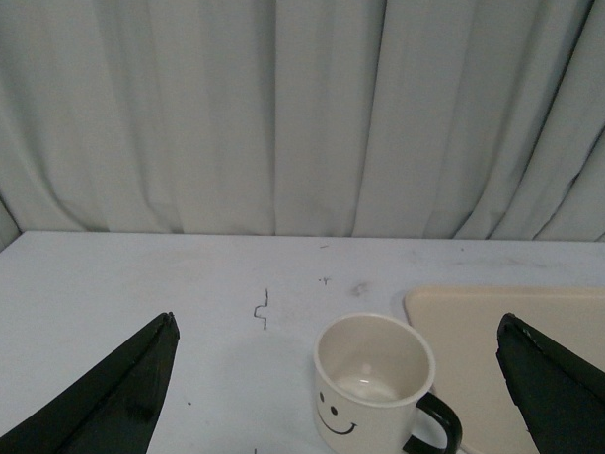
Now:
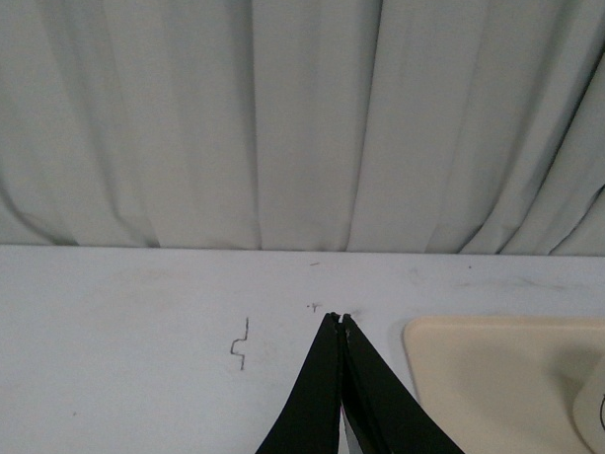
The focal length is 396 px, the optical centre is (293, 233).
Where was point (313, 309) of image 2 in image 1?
[324, 282]
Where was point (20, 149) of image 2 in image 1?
[66, 142]
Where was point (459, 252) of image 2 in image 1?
[453, 237]
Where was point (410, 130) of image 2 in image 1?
[408, 125]
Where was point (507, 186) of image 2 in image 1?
[493, 175]
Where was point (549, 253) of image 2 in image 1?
[532, 238]
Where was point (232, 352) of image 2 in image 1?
[255, 316]
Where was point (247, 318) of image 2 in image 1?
[266, 289]
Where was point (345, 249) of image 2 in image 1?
[351, 234]
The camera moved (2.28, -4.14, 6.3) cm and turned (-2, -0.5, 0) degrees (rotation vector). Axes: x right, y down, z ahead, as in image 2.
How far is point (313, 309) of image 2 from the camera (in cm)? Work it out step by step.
Same point in image 1: (324, 282)
Lens distortion: small
With the camera's turn undone = (324, 282) rotated by (2, 0.5, 0) degrees = (327, 268)
Disparity in y = 268 - 309 = -41 px
Pixels from centre = 268 - 233 = 35 px
Depth = (focal length × move down - pixels from centre × move ahead) / disparity = (396 × (-4.14) - 35 × 6.3) / (-41) = (-1639.44 - 220.5) / (-41) = -1859.94 / (-41) = 45.4 cm
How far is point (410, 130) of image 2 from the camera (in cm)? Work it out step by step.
Same point in image 1: (408, 125)
Lens distortion: small
With the camera's turn undone = (408, 125) rotated by (2, 0.5, 0) degrees = (413, 110)
Disparity in y = 110 - 130 = -20 px
Pixels from centre = 110 - 233 = -123 px
Depth = (focal length × move down - pixels from centre × move ahead) / disparity = (396 × (-4.14) - (-123) × 6.3) / (-20) = (-1639.44 - (-774.9)) / (-20) = -864.54 / (-20) = 43.2 cm
